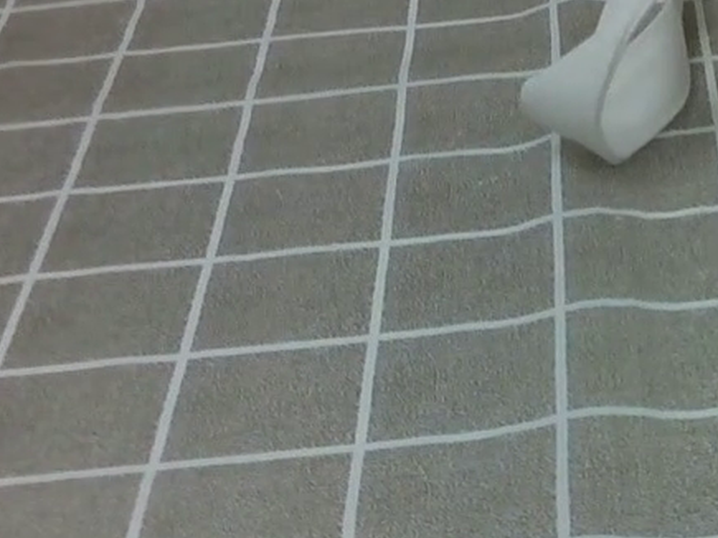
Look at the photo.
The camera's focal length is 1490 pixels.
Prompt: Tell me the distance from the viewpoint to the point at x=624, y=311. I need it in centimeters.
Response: 35.9 centimeters.

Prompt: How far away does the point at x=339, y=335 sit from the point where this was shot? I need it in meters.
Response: 0.375 meters.

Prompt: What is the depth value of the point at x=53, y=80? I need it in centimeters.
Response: 50.2 centimeters.

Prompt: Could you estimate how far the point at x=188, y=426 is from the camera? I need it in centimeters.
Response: 35.9 centimeters.

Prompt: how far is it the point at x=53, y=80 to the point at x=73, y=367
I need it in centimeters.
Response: 14.6 centimeters.

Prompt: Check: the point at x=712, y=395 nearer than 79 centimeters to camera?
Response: Yes.

